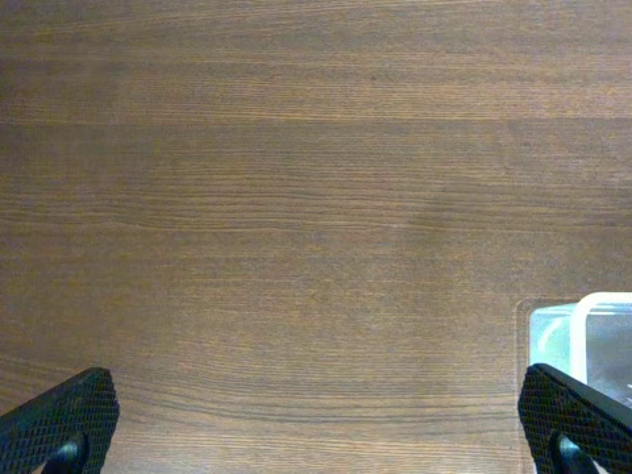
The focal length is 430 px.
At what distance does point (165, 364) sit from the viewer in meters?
0.377

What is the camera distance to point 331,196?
1.282 ft

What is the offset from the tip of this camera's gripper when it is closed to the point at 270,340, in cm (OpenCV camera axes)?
(-4.0, 5.6, 27.8)

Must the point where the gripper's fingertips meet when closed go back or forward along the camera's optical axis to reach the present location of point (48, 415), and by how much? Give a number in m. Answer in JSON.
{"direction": "back", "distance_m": 0.022}

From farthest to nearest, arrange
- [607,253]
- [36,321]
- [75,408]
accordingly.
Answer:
[36,321]
[607,253]
[75,408]

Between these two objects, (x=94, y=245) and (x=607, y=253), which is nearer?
(x=607, y=253)

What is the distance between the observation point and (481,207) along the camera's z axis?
378 millimetres

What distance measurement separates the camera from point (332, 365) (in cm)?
36.5

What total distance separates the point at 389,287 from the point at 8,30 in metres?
0.473

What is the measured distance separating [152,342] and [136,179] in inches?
6.05

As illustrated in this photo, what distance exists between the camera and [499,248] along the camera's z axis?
0.371m

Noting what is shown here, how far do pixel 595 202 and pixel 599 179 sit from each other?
0.83 inches

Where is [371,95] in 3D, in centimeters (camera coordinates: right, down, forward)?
(5.3, -13.4, 40.4)

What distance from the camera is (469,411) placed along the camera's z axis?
1.148ft

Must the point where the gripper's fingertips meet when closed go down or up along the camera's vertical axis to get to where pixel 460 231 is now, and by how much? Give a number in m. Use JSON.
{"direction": "up", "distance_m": 0.039}

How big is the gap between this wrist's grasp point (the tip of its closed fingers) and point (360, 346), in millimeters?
280

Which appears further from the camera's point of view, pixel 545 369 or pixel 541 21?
pixel 541 21

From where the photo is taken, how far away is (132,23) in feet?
1.438

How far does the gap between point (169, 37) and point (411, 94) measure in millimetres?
249

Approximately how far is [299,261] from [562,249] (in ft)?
0.754

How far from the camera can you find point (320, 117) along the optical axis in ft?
1.326

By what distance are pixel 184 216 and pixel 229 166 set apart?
6.2 cm

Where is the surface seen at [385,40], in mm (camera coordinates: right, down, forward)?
(67, -191, 412)

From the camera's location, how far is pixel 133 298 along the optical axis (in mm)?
390

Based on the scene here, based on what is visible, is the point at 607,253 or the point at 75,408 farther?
the point at 607,253

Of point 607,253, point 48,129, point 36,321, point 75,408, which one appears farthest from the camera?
point 48,129

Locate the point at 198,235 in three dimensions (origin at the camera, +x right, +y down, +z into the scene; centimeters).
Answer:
(-10.8, -0.2, 39.5)
